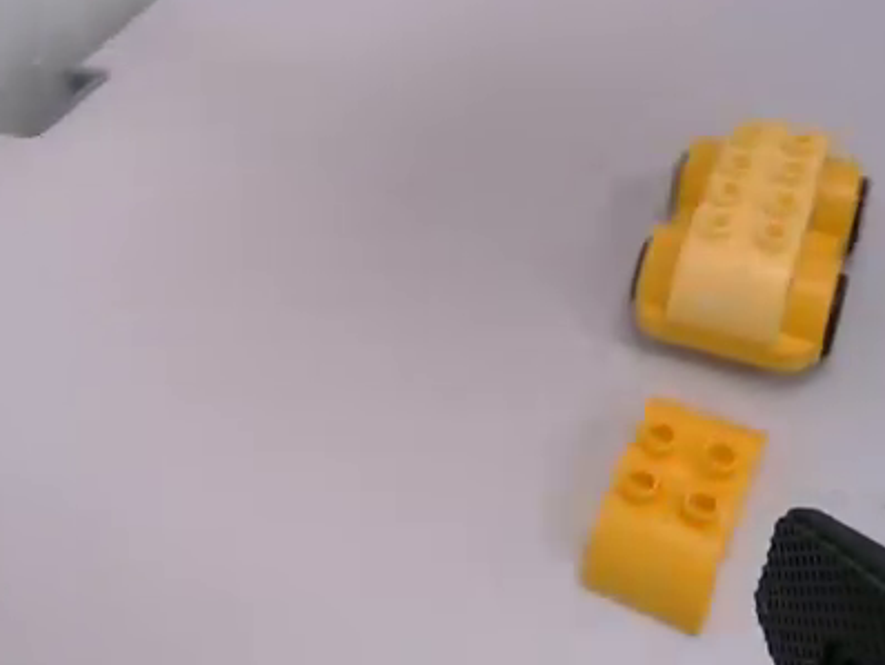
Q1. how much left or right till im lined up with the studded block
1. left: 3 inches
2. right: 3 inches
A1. 2

